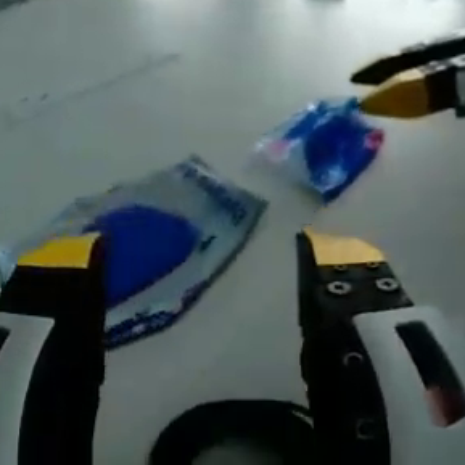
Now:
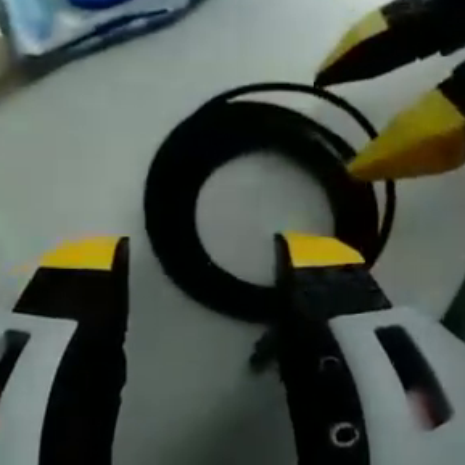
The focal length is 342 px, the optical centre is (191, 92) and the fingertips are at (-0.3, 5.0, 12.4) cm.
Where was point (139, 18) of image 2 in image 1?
[139, 323]
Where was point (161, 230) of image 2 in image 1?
out of view
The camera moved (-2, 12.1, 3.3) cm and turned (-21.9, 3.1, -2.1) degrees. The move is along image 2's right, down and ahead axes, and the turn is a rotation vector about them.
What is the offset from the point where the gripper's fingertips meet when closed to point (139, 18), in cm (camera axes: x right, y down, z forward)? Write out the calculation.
Match in image 1: (139, 323)
Lens distortion: too large to triangulate
Estimated depth ≈ 20.7 cm
Right of the camera = (x − centre x) × depth ÷ focal length = (139 − 191) × 20.7 ÷ 342 = -3.1 cm
Down from the camera = (y − centre y) × depth ÷ focal length = (18 − 92) × 20.7 ÷ 342 = -4.5 cm
Offset = (right, down, depth) − fingertips = (-3.1, -4.5, 20.7) − (-0.3, 5.0, 12.4) = (-2.8, -9.5, 8.3) cm
Between the fingers? no
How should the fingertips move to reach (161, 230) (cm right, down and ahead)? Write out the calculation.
Match in image 1: out of view, so can't triangulate
Estimated depth ≈ 13.6 cm
Right of the camera ≈ -1.3 cm
Down from the camera ≈ 5.8 cm
Offset = (right, down, depth) − fingertips = (-1.3, 5.8, 13.6) − (-0.3, 5.0, 12.4) = (-1.0, 0.8, 1.2) cm
Between the fingers? maybe
